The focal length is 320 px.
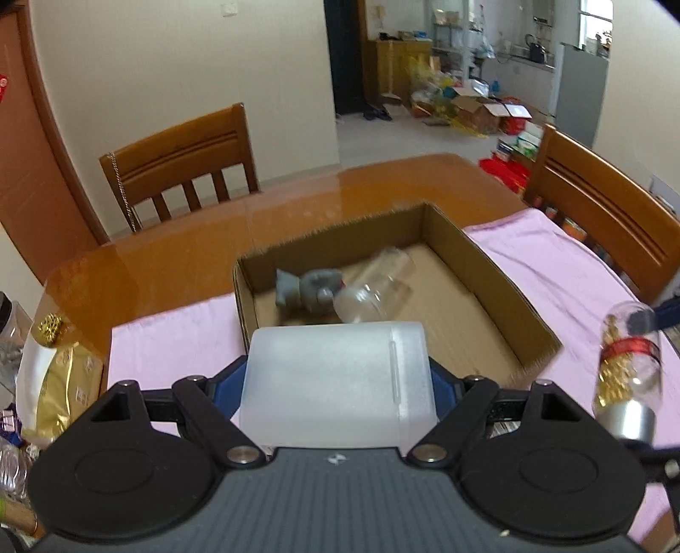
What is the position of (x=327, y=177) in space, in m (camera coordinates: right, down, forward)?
(-0.017, -0.211, 0.591)

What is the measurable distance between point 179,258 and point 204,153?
367 millimetres

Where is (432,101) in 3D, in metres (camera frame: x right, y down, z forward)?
(1.076, -2.080, 3.020)

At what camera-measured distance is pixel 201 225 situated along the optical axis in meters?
0.515

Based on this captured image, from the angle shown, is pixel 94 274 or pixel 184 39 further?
pixel 184 39

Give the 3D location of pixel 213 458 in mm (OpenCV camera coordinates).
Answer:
(-27, 38, 59)

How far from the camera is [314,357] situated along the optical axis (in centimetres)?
12.0

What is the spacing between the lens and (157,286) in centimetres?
41.9

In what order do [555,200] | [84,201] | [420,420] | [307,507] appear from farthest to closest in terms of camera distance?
[84,201] → [555,200] → [420,420] → [307,507]

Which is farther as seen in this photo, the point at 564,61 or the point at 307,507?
the point at 564,61

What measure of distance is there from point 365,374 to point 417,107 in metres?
3.645

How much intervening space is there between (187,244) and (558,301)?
1.843ft

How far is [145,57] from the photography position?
119.1 cm

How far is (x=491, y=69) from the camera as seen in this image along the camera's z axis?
11.063ft

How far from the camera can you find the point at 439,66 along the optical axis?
10.193ft

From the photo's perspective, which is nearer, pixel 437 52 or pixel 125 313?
pixel 125 313

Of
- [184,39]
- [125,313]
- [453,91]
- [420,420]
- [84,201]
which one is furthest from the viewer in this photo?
[453,91]

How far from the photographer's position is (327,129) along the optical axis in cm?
195.6

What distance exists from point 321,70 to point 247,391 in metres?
2.060

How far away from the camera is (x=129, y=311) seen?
38.9cm

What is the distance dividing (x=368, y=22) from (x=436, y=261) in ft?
12.854

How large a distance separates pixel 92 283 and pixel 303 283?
41.8 centimetres

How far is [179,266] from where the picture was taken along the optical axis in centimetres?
44.5
